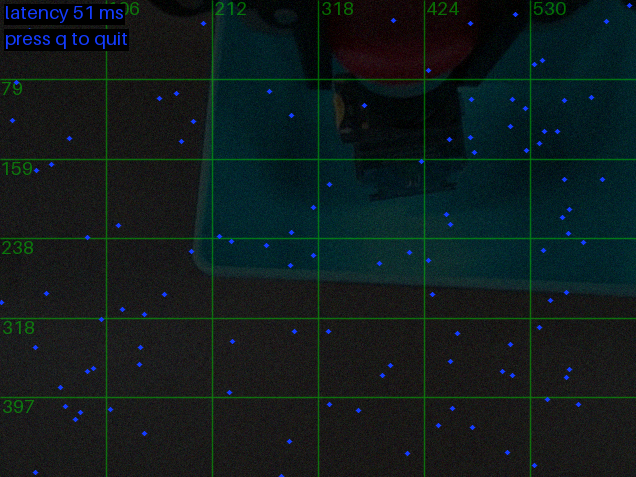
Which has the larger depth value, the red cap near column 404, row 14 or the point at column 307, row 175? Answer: The point at column 307, row 175.
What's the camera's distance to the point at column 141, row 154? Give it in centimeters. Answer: 26.4 cm.
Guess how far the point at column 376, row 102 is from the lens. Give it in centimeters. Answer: 15.2 cm.
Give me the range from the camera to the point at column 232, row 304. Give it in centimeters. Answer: 24.3 cm.
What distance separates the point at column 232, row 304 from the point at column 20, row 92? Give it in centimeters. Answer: 15.2 cm.
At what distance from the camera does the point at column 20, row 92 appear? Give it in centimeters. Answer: 28.1 cm.
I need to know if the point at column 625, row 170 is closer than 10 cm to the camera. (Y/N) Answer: N.
